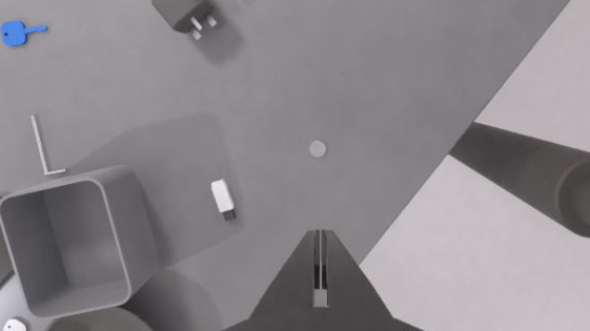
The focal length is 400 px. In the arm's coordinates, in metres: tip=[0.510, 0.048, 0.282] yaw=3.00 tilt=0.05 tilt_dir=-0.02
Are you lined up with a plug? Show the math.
Plug: pixel (223, 199)
Going straight down, the gripper lands at: (331, 144)
Gap right in the picture: about -0.122 m
Gap up in the picture: about -0.062 m
Picture right, in the arm's axes = (cos(yaw), sin(yaw)) = (cos(3.00), sin(3.00)) = (-0.990, 0.141)
Picture up, in the arm's axes = (-sin(yaw), cos(yaw)) = (-0.141, -0.990)
Move = gap right * picture right + gap up * picture up = -0.122 * (-0.990, 0.141) + (-0.062) * (-0.141, -0.990) = (0.130, 0.044) m
Goal = tip + move = (0.510, 0.048) + (0.130, 0.044) = (0.640, 0.092) m
Length of the move = sqrt(0.130^2 + 0.044^2) = 0.137 m
Lined up (within 0.02 m)? 0.137 >= 0.02, so no
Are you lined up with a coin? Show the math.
Coin: pixel (318, 148)
Going straight down, the gripper lands at: (331, 144)
Gap right in the picture: about -0.015 m
Gap up in the picture: about -0.005 m
Picture right, in the arm's axes = (cos(yaw), sin(yaw)) = (cos(3.00), sin(3.00)) = (-0.990, 0.141)
Picture up, in the arm's axes = (-sin(yaw), cos(yaw)) = (-0.141, -0.990)
Move = gap right * picture right + gap up * picture up = -0.015 * (-0.990, 0.141) + (-0.005) * (-0.141, -0.990) = (0.016, 0.003) m
Goal = tip + move = (0.510, 0.048) + (0.016, 0.003) = (0.526, 0.051) m
Length of the move = sqrt(0.016^2 + 0.003^2) = 0.016 m
Lined up (within 0.02 m)? 0.016 < 0.02, so yes
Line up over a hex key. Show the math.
Hex key: pixel (41, 150)
Going straight down, the gripper lands at: (331, 144)
Gap right in the picture: about -0.333 m
Gap up in the picture: about -0.007 m
Picture right, in the arm's axes = (cos(yaw), sin(yaw)) = (cos(3.00), sin(3.00)) = (-0.990, 0.141)
Picture up, in the arm's axes = (-sin(yaw), cos(yaw)) = (-0.141, -0.990)
Move = gap right * picture right + gap up * picture up = -0.333 * (-0.990, 0.141) + (-0.007) * (-0.141, -0.990) = (0.331, -0.040) m
Goal = tip + move = (0.510, 0.048) + (0.331, -0.040) = (0.841, 0.008) m
Length of the move = sqrt(0.331^2 + (-0.040)^2) = 0.333 m
Already lined up (within 0.02 m)? 0.333 >= 0.02, so no
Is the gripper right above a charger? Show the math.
Charger: pixel (184, 6)
Going straight down, the gripper lands at: (331, 144)
Gap right in the picture: about -0.145 m
Gap up in the picture: about 0.144 m
Picture right, in the arm's axes = (cos(yaw), sin(yaw)) = (cos(3.00), sin(3.00)) = (-0.990, 0.141)
Picture up, in the arm's axes = (-sin(yaw), cos(yaw)) = (-0.141, -0.990)
Move = gap right * picture right + gap up * picture up = -0.145 * (-0.990, 0.141) + 0.144 * (-0.141, -0.990) = (0.123, -0.163) m
Goal = tip + move = (0.510, 0.048) + (0.123, -0.163) = (0.633, -0.115) m
Length of the move = sqrt(0.123^2 + (-0.163)^2) = 0.204 m
Lined up (within 0.02 m)? 0.204 >= 0.02, so no
